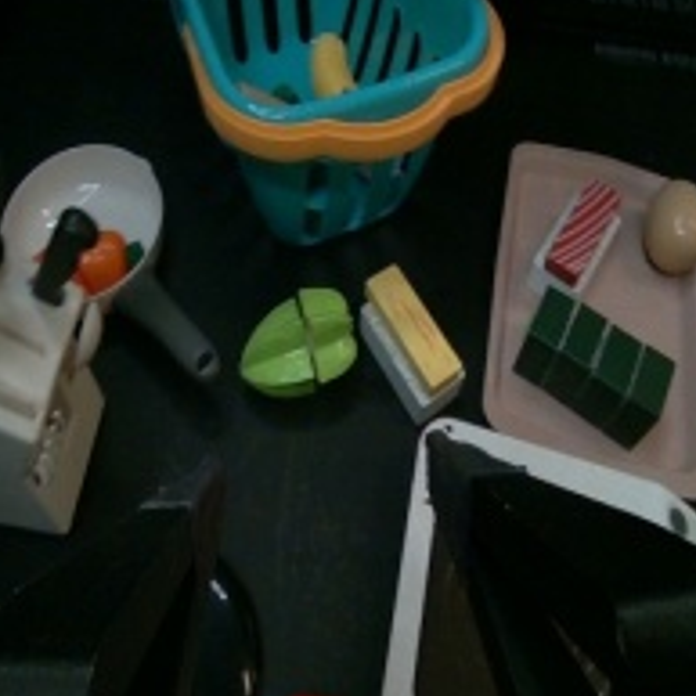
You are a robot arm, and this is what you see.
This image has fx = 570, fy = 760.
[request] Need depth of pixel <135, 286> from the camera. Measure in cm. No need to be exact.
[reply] It's 38 cm away.
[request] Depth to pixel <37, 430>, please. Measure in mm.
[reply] The camera is 275 mm from pixel <37, 430>.
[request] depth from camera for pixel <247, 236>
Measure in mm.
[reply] Roughly 446 mm.
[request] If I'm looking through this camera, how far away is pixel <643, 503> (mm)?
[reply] 336 mm or so.
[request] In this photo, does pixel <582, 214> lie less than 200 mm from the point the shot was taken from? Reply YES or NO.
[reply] NO
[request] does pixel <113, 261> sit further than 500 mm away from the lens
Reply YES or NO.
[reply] NO
